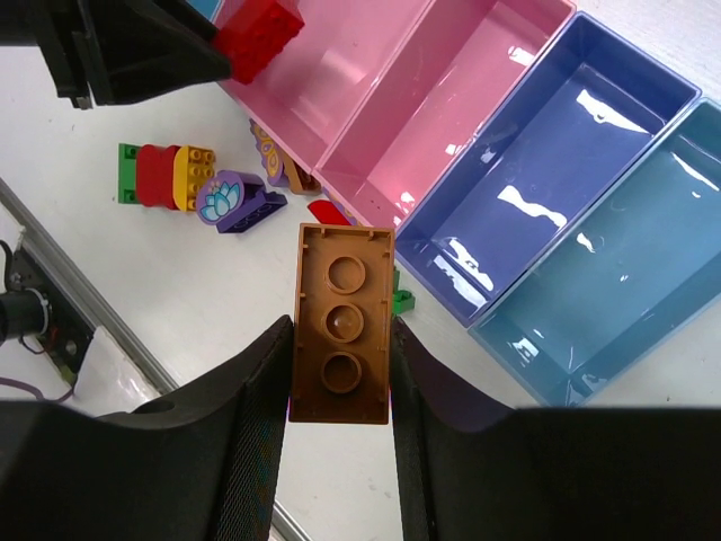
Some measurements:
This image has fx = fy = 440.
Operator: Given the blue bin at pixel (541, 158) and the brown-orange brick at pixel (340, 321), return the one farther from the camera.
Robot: the blue bin
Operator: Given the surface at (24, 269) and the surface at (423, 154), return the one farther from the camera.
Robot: the surface at (24, 269)
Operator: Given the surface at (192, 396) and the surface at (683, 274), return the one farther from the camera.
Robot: the surface at (683, 274)
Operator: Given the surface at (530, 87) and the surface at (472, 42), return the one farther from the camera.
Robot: the surface at (472, 42)
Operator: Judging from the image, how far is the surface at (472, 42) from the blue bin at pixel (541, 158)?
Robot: 3.9 inches
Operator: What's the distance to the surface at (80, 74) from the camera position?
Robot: 9.6 inches
